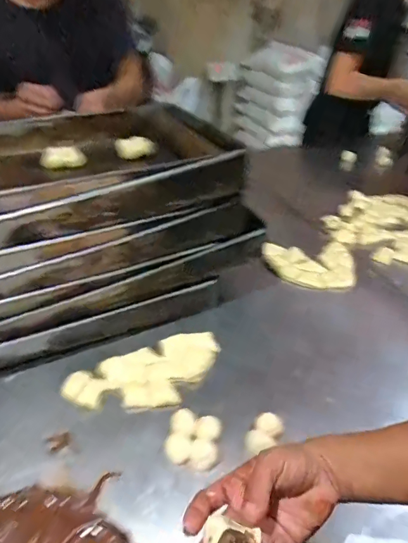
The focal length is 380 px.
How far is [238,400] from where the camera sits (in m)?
0.55

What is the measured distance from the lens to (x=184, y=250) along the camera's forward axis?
0.61 m

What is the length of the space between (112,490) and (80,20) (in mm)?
1010

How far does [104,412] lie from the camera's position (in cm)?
53.6

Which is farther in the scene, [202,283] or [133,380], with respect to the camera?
[202,283]

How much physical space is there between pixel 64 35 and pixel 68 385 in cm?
88.9

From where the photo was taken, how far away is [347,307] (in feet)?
2.35

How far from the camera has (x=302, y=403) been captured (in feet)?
1.80

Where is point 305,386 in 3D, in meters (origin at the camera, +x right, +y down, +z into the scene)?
(0.153, 0.175, 0.577)

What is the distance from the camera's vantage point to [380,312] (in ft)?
2.31

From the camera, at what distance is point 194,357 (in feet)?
2.00

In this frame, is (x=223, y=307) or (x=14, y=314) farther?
(x=223, y=307)

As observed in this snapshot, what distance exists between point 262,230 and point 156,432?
359 millimetres

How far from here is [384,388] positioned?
0.57 meters

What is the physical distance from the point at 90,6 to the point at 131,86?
231mm

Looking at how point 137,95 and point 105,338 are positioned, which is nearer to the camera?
point 105,338

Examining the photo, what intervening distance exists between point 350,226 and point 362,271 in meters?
0.17

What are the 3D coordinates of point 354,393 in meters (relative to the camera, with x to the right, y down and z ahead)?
(0.223, 0.182, 0.565)

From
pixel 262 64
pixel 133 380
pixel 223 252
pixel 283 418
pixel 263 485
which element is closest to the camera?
pixel 263 485

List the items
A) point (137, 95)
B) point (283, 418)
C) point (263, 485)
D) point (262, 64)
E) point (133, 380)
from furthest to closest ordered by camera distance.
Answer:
point (262, 64)
point (137, 95)
point (133, 380)
point (283, 418)
point (263, 485)

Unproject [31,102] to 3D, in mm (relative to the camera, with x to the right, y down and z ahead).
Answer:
(-408, -400, 900)

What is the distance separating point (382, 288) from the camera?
759 mm

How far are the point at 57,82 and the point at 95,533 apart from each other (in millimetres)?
1106
